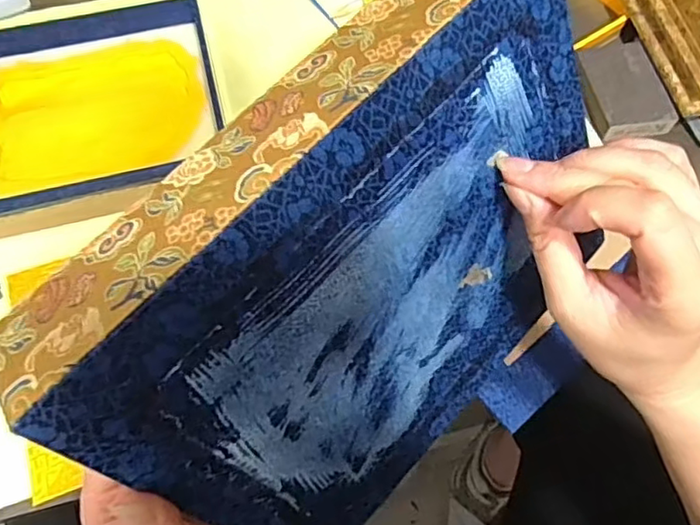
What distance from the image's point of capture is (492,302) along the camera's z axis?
1.039 ft

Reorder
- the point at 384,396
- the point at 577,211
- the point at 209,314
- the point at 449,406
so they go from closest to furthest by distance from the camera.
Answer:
the point at 209,314 < the point at 577,211 < the point at 384,396 < the point at 449,406

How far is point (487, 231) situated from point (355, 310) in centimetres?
8.0

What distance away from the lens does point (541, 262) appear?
0.266 metres

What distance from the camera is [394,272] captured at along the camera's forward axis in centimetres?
25.7

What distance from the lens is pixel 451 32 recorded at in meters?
0.214

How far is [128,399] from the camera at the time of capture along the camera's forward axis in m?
0.200

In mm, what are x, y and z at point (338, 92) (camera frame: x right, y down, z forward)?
(-4, -60, 213)

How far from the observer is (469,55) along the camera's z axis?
0.225 meters

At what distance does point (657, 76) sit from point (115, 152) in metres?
0.514

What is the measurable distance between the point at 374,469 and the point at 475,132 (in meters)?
0.178

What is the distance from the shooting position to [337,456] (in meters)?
0.292

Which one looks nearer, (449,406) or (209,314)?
(209,314)

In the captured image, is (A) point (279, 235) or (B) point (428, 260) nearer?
(A) point (279, 235)

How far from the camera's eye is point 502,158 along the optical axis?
0.264m

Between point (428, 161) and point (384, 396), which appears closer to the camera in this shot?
point (428, 161)

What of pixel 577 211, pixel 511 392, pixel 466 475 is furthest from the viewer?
pixel 466 475

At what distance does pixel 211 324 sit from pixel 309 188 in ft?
0.184

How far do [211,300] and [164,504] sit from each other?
80 millimetres

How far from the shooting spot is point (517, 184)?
0.257m

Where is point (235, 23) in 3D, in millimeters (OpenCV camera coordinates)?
(-116, -243, 611)

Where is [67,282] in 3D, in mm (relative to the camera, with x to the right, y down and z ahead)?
(-94, 6, 209)

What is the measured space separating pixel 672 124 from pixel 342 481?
45.8 centimetres
